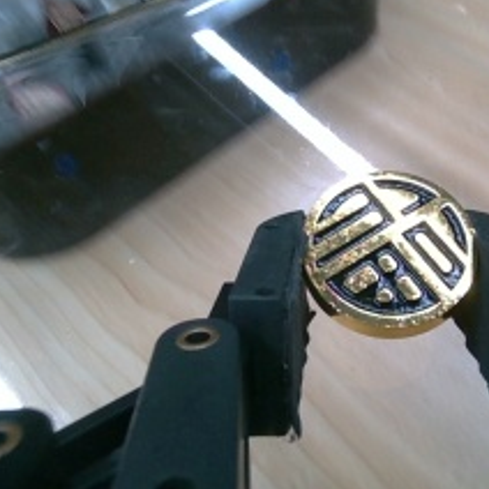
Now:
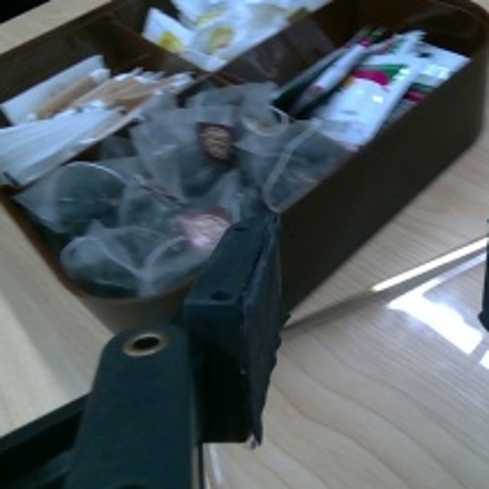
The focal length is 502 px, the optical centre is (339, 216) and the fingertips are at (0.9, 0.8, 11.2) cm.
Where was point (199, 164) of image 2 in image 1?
[43, 36]
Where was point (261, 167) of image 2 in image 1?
[112, 45]
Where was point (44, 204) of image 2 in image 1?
out of view
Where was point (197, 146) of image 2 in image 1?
[43, 19]
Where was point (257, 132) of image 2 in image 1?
[113, 10]
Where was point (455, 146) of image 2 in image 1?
[341, 49]
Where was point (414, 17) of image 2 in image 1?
out of view
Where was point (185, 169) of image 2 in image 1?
[27, 41]
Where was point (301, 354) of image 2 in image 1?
[145, 244]
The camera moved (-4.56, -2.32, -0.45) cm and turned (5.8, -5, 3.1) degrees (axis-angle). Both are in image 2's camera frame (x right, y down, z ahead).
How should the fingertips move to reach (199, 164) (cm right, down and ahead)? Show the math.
Match in image 1: (43, 36)
Lens distortion: small
With the camera's turn undone = (43, 36) rotated by (-5.8, 5, -3.1) degrees = (99, 112)
Parallax in x = 99 - 199 = -100 px
Pixels from centre = 99 - 339 = -240 px
Depth = (focal length · move right - pixels from centre · move ahead) / parallax = (502 · (-4.56) - (-240) · (-0.45)) / (-100) = (-2289.12 - 108) / (-100) = -2397.12 / (-100) = 24.0 cm
Right of the camera = (x - centre x) · depth / focal length = (199 - 339) · 24.0 / 502 = -6.7 cm
Down from the camera = (y - centre y) · depth / focal length = (164 - 216) · 24.0 / 502 = -2.5 cm
From the fingertips = (right, down, depth) - fingertips = (-6.7, -2.5, 24.0) - (0.9, 0.8, 11.2) = (-7.6, -3.3, 12.8) cm
Between the fingers? no
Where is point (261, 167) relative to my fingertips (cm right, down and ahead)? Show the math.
Match in image 1: (112, 45)
Lens distortion: small
With the camera's turn undone = (112, 45) rotated by (-5.8, 5, -3.1) degrees = (161, 115)
Parallax in x = 161 - 261 = -100 px
Pixels from centre = 161 - 339 = -178 px
Depth = (focal length · move right - pixels from centre · move ahead) / parallax = (502 · (-4.56) - (-178) · (-0.45)) / (-100) = (-2289.12 - 80.1) / (-100) = -2369.22 / (-100) = 23.7 cm
Right of the camera = (x - centre x) · depth / focal length = (261 - 339) · 23.7 / 502 = -3.7 cm
Down from the camera = (y - centre y) · depth / focal length = (167 - 216) · 23.7 / 502 = -2.3 cm
From the fingertips = (right, down, depth) - fingertips = (-3.7, -2.3, 23.7) - (0.9, 0.8, 11.2) = (-4.6, -3.1, 12.5) cm
Between the fingers? no
